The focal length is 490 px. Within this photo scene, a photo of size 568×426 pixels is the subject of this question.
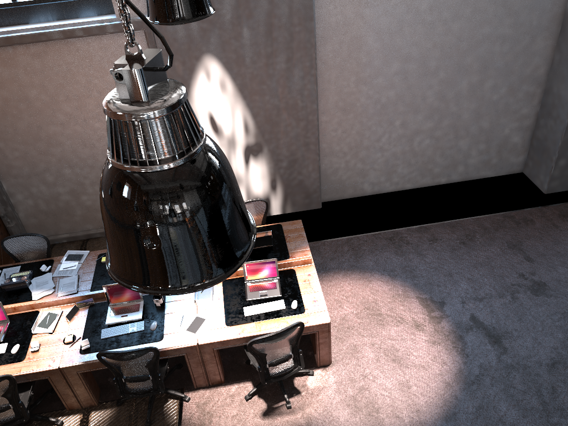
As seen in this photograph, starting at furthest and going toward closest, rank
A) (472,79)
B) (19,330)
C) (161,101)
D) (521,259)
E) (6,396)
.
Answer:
(472,79)
(521,259)
(19,330)
(6,396)
(161,101)

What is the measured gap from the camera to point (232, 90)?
6.25 meters

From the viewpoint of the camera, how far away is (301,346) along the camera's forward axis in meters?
5.72

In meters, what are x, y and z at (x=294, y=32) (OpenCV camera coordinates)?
(0.13, -2.18, 5.94)

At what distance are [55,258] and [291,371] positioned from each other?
3339 mm

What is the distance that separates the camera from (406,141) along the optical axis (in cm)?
749

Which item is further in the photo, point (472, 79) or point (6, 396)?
point (472, 79)

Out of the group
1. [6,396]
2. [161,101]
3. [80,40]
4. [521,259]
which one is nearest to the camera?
[161,101]

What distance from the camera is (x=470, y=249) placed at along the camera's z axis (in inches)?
267

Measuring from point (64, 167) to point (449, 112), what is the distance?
221 inches

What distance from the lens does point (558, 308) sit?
589 centimetres

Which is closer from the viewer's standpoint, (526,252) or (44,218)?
(526,252)

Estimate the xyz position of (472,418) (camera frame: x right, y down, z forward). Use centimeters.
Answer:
(188, 204, 489)

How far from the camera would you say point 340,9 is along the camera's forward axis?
6.18 meters

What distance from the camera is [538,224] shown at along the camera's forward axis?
23.3 ft

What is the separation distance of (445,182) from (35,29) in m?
6.26

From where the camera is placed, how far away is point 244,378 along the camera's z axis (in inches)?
214

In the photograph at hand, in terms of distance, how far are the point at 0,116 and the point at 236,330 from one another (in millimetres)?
4210

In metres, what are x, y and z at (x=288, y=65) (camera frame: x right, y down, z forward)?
(0.05, -1.85, 6.17)

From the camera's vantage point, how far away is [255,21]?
5796 millimetres

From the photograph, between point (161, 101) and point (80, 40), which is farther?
point (80, 40)

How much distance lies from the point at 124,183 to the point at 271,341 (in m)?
3.63

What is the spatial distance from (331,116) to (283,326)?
331 cm
